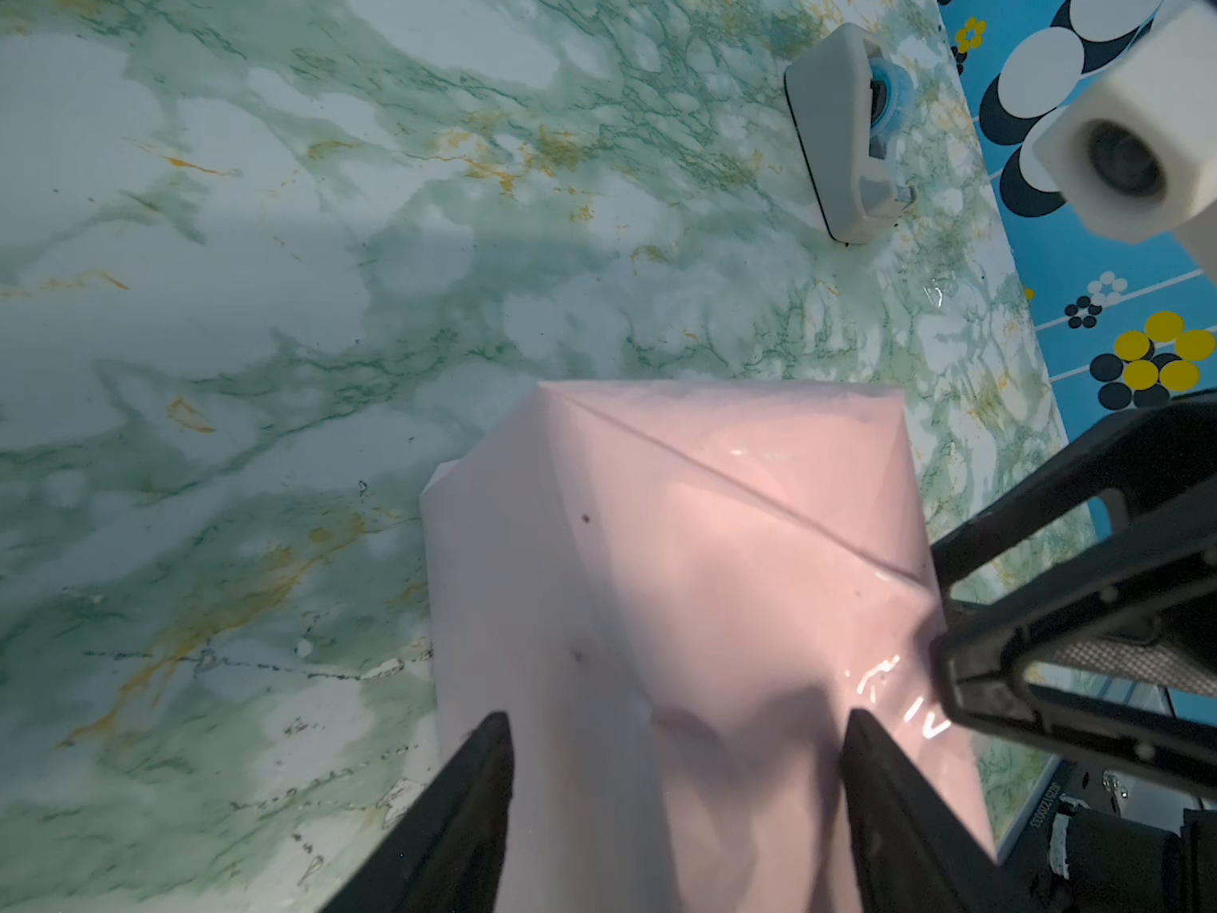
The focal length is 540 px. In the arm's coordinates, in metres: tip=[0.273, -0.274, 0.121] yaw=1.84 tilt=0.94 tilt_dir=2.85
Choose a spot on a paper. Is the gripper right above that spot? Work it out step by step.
Paper: pixel (679, 575)
Where the gripper would land: (669, 741)
Offset right in the picture ≈ -0.013 m
Offset up in the picture ≈ 0.025 m
Picture right, in the arm's axes = (cos(yaw), sin(yaw)) = (cos(1.84), sin(1.84)) = (-0.266, 0.964)
Picture up, in the arm's axes = (-sin(yaw), cos(yaw)) = (-0.964, -0.266)
Move = offset right × picture right + offset up × picture up = -0.013 × (-0.266, 0.964) + 0.025 × (-0.964, -0.266) = (-0.021, -0.019) m
Goal = tip + move = (0.273, -0.274) + (-0.021, -0.019) = (0.252, -0.293) m
Length of the move = √((-0.021)² + (-0.019)²) = 0.028 m
Lined up (within 0.02 m)? 0.028 ≥ 0.02, so no
